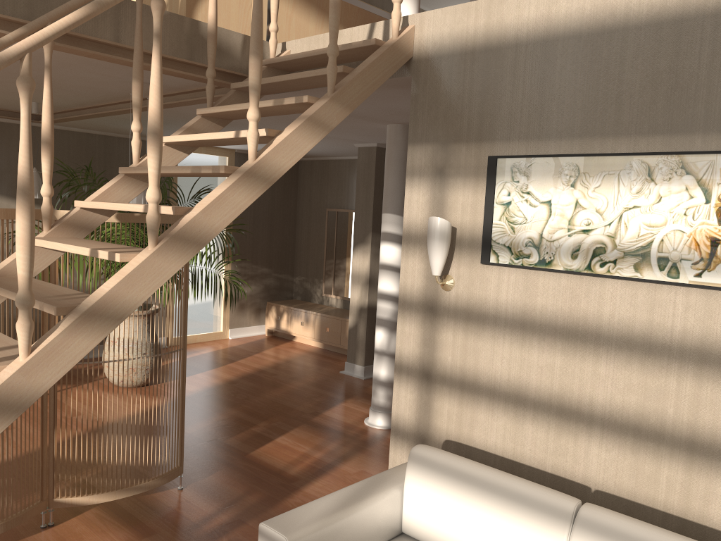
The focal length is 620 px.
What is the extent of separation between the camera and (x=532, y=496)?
2274 millimetres

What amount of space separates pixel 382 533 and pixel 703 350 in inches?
55.5

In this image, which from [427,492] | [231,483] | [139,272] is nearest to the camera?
[139,272]

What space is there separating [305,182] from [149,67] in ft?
17.3

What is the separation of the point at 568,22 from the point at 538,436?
1.75 metres

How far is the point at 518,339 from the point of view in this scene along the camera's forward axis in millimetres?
2763

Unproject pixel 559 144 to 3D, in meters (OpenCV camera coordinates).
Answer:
(0.83, -0.53, 2.61)

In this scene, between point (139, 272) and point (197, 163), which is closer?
point (139, 272)

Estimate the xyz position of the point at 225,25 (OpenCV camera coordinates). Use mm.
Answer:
(-1014, -1845, 4695)

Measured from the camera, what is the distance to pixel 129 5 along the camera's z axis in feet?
10.2

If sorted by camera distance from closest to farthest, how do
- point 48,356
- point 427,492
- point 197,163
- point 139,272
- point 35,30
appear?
point 48,356, point 139,272, point 427,492, point 35,30, point 197,163

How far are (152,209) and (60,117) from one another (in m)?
4.18

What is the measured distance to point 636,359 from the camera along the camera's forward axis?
7.95ft

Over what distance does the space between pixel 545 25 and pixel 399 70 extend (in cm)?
79

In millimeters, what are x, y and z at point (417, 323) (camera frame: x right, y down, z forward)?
(288, 267, 3137)

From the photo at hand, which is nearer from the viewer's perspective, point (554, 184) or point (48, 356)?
point (48, 356)

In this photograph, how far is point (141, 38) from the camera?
9.98ft

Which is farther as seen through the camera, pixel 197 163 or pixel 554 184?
pixel 197 163

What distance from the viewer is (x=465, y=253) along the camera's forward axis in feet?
9.63

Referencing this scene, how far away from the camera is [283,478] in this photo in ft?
13.0

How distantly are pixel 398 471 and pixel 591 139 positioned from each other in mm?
1629

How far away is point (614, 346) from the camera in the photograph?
2.48 m

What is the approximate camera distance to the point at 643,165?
7.78ft
